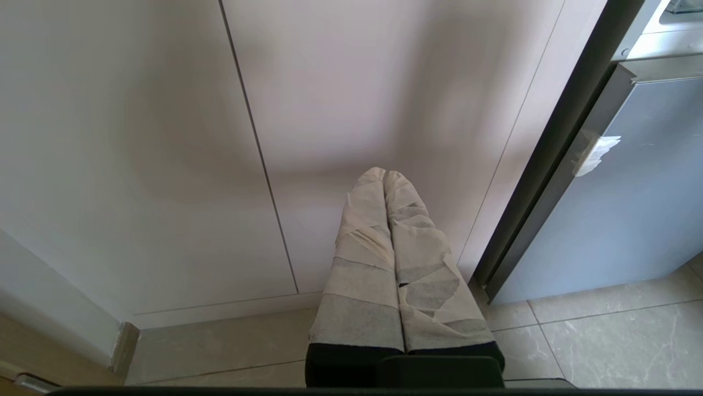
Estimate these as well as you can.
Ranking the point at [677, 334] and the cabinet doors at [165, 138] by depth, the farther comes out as the point at [677, 334].
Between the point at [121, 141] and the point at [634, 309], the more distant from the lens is the point at [634, 309].
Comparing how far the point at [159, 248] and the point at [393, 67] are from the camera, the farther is the point at [159, 248].
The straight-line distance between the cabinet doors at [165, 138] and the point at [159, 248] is 31 cm.
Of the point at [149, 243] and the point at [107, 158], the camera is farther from the point at [149, 243].
